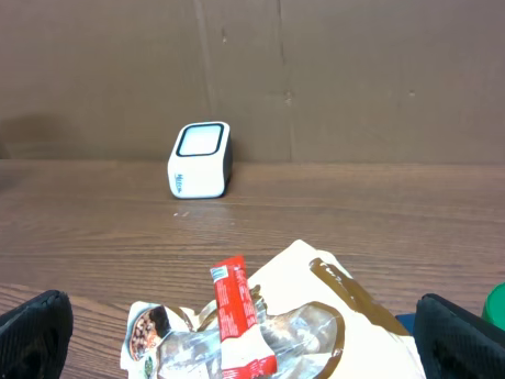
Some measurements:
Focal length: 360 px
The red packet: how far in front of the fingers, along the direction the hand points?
~73 mm.
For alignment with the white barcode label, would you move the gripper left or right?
Left.
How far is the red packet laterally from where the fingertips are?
Right by 2 mm.
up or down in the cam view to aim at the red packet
Down.
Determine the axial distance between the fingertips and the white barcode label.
~186 mm.
